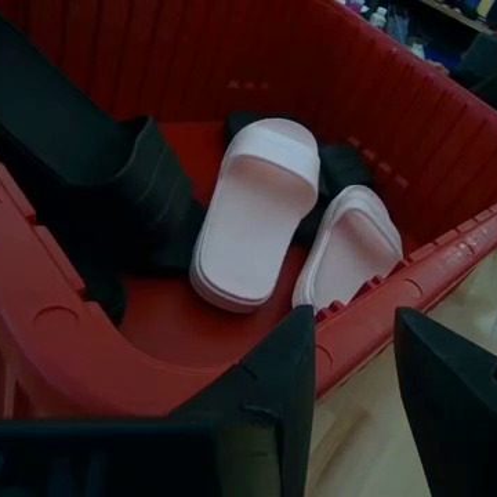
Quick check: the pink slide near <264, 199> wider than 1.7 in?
Yes.
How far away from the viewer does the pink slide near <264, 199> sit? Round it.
~17 in.
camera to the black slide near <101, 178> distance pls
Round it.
~13 in.
